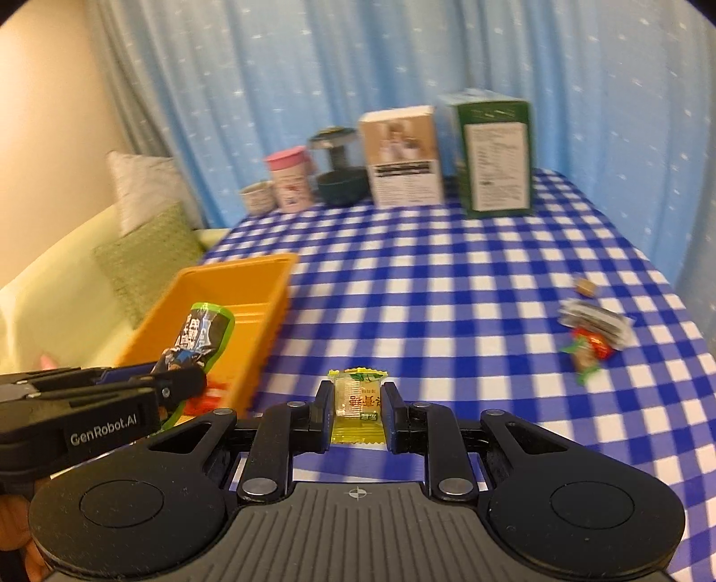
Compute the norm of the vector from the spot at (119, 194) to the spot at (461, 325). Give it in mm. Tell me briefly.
They're about 1400 mm apart.
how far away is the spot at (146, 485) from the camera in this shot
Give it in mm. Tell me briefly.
Close to 50 mm.
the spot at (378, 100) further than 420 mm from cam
yes
